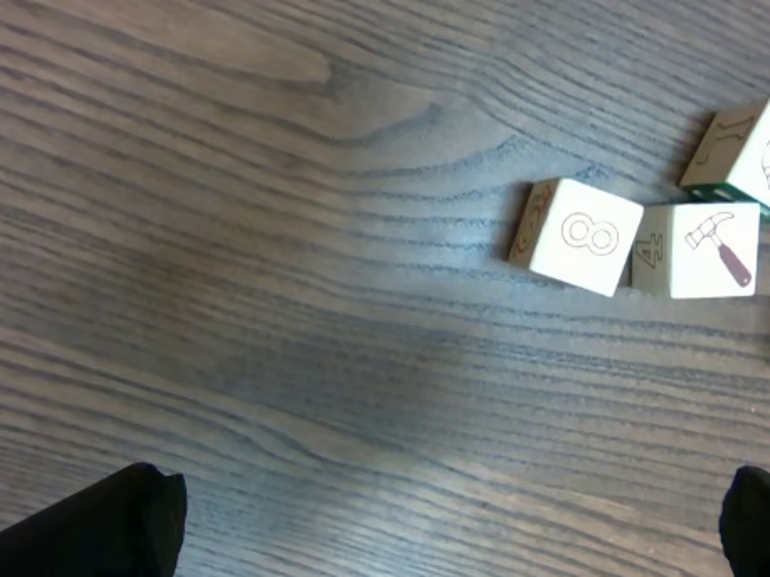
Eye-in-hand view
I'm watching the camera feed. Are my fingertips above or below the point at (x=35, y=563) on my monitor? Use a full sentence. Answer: In the picture, the fingertips are above the point at (x=35, y=563).
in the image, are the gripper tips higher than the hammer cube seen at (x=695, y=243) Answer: No.
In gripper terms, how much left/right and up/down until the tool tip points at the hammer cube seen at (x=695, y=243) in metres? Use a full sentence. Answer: Depth aside, aligning with the hammer cube seen at (x=695, y=243) needs a move of 0.085 m to the right and 0.013 m up.
